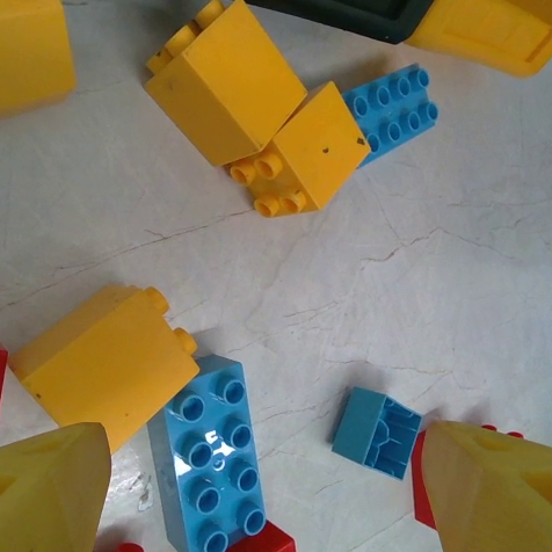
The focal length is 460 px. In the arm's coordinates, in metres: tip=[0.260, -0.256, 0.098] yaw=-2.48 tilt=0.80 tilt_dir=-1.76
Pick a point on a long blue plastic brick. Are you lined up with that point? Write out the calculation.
Long blue plastic brick: pixel (208, 458)
Going straight down, the gripper lands at: (161, 402)
Error right in the image ≈ 0.021 m
Error up in the image ≈ -0.024 m
Image right, in the arm's axes = (cos(yaw), sin(yaw)) = (cos(-2.48), sin(-2.48)) = (-0.789, -0.614)
Image up, in the arm's axes = (-sin(yaw), cos(yaw)) = (0.614, -0.789)
Move = error right · image right + error up · image up = 0.021 · (-0.789, -0.614) + (-0.024) · (0.614, -0.789) = (-0.031, 0.006) m
New position = tip + move = (0.260, -0.256) + (-0.031, 0.006) = (0.229, -0.250) m
Distance to move = √((-0.031)² + 0.006²) = 0.032 m
Lined up (within 0.02 m)? 0.032 ≥ 0.02, so no
